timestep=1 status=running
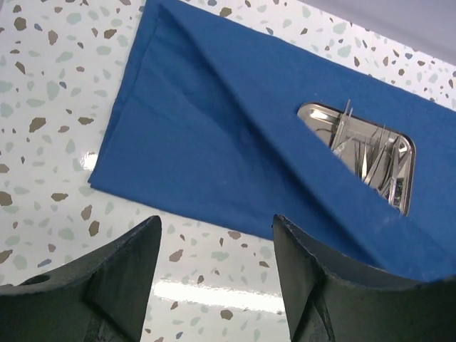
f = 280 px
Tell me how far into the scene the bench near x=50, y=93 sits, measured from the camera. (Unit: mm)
369
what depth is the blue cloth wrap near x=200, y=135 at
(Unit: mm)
413
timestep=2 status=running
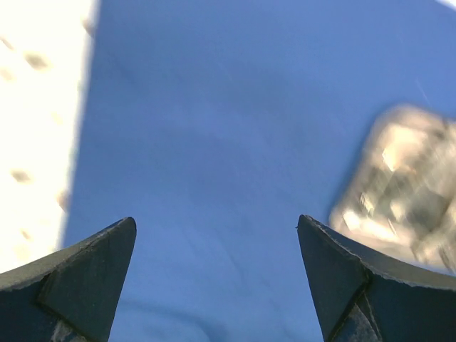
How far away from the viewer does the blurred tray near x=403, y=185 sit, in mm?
304
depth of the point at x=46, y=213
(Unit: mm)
275
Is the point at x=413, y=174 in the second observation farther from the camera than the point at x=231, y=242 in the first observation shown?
nope
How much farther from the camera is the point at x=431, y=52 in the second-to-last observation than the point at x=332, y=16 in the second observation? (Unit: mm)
321
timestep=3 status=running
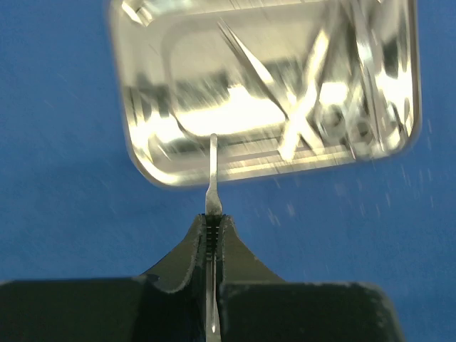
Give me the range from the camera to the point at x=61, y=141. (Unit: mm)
229
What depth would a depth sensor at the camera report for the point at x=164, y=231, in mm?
242
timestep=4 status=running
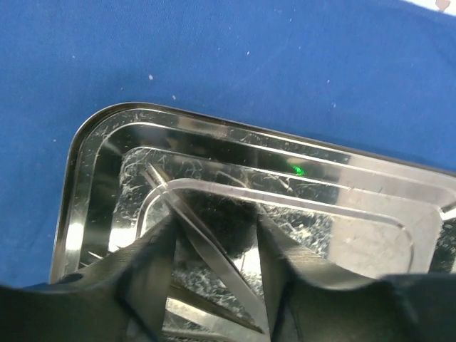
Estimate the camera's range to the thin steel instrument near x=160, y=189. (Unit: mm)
150
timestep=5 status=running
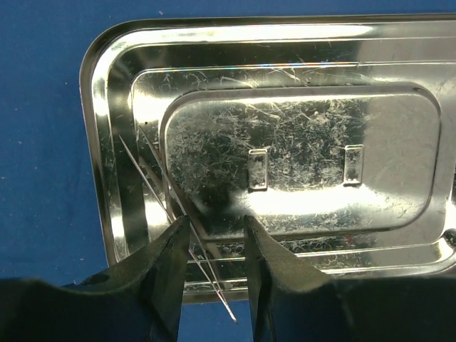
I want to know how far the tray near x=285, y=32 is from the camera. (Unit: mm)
150
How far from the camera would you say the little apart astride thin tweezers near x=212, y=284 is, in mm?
183
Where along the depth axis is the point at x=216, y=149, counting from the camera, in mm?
164
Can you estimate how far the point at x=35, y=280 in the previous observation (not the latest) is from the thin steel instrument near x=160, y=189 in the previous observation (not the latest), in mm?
83
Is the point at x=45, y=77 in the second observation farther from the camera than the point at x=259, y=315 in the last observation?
yep
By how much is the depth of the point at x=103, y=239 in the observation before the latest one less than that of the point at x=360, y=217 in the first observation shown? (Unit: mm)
305
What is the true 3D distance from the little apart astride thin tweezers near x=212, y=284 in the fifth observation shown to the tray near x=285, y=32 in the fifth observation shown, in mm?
159
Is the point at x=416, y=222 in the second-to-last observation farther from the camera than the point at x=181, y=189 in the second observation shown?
nope
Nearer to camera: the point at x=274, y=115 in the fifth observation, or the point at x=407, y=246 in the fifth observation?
point at x=274, y=115 in the fifth observation
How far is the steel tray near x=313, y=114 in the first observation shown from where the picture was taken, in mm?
466
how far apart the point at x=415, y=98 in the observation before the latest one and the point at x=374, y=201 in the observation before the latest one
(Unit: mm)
65
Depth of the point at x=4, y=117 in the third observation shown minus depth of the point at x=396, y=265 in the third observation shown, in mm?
-36
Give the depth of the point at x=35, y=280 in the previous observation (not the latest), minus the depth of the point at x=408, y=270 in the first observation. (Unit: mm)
-336
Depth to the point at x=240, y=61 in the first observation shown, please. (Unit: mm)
442
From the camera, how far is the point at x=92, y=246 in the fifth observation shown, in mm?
172
